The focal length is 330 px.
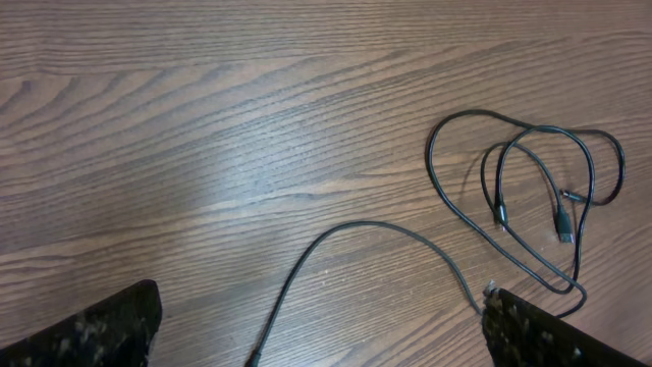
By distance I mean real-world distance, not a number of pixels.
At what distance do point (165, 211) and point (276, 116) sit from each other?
0.13 m

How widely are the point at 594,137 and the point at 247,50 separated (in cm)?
47.3

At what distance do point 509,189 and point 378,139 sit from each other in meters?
0.18

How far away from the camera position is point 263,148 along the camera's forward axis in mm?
302

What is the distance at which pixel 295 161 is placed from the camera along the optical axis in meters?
0.31

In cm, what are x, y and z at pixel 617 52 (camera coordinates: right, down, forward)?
(42.6, -19.3, 48.0)

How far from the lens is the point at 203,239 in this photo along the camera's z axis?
0.922 feet

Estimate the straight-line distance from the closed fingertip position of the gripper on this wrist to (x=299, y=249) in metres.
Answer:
0.22

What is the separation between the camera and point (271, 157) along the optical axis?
30.4cm

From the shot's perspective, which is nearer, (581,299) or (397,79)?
(397,79)

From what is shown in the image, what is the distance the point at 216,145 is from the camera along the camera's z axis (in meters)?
0.29

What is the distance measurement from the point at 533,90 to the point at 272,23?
334mm

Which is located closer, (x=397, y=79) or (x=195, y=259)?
(x=195, y=259)

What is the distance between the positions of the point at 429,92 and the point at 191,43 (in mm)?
246

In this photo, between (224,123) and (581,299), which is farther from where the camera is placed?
(581,299)

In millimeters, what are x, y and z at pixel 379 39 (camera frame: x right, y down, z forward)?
(55, -153, 348)

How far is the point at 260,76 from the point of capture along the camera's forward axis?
30.4 cm

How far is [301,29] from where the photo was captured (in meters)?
0.32

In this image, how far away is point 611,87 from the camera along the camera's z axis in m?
0.47

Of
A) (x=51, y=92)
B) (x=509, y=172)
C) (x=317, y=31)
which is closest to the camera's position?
(x=51, y=92)

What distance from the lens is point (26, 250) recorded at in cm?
24.0

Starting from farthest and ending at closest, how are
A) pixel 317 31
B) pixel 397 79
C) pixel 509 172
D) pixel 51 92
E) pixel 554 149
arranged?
pixel 554 149 > pixel 509 172 > pixel 397 79 > pixel 317 31 > pixel 51 92

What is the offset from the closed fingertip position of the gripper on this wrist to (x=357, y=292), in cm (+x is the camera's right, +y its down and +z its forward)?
(3.0, 7.2, 23.1)

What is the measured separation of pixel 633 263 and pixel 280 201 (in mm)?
518

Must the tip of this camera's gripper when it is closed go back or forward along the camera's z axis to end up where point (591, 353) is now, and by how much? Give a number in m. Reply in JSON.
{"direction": "back", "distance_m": 0.035}

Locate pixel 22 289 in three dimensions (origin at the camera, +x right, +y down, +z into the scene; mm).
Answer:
(-221, 76, 238)

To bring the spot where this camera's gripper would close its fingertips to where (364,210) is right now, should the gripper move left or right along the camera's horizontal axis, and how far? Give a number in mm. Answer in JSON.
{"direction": "right", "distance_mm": 38}
